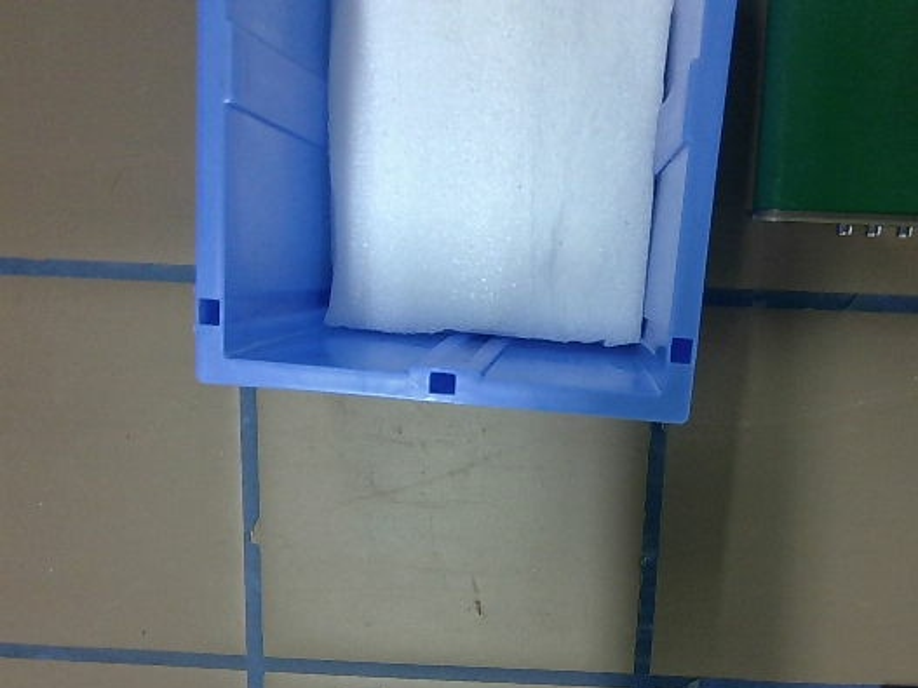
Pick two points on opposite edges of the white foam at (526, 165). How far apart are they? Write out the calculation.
Physical size ≈ 16.2 cm
Edge pixels: (332, 154), (652, 173)
Size in the image = sqrt((652 - 332)^2 + (173 - 154)^2) = 321 px
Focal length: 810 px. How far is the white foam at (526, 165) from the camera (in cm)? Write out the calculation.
Distance from the camera = focal length * physical size / size in the image = 810 * 16.2 / 321 = 40.9 cm
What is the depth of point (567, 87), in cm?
40.1
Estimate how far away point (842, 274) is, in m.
0.450
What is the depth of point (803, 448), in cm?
46.9
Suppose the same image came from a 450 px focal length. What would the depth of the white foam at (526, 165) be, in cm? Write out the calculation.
Distance from the camera = focal length * physical size / size in the image = 450 * 16.2 / 321 = 22.7 cm
